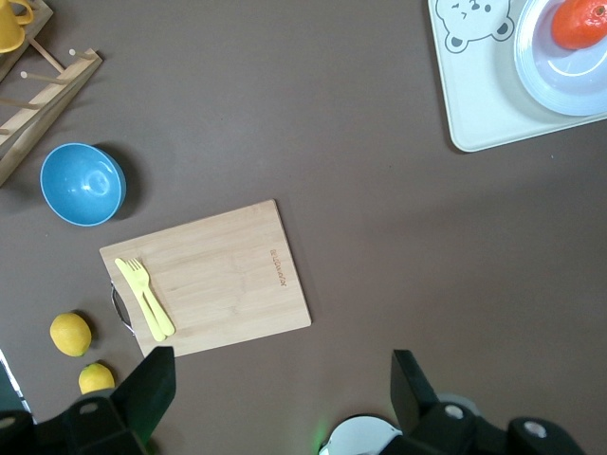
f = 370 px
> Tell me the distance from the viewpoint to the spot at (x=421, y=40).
about 56.6 centimeters
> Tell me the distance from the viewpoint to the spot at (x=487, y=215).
about 62.1 centimeters
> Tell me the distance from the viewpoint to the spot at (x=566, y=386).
about 68.6 centimeters
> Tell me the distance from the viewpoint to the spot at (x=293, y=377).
about 70.7 centimeters
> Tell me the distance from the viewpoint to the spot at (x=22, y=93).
about 61.3 centimeters
